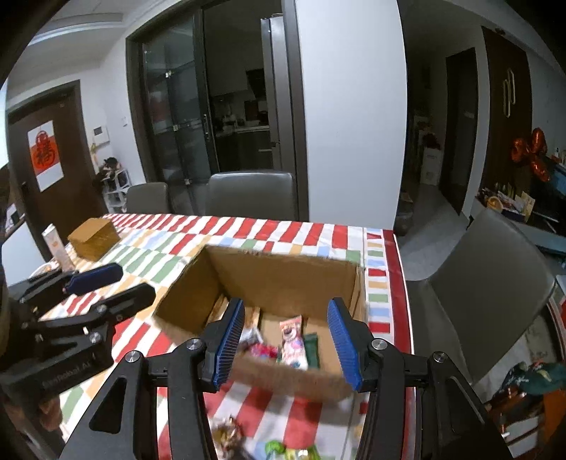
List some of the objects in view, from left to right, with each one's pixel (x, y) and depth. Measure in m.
- gray chair: [151, 197], 0.844 m
- red snack wrapper: [263, 350], 0.305 m
- gray chair: [270, 195], 0.752 m
- small brown cardboard box: [283, 286], 0.319 m
- pink snack package: [293, 355], 0.286 m
- dark green package: [310, 340], 0.316 m

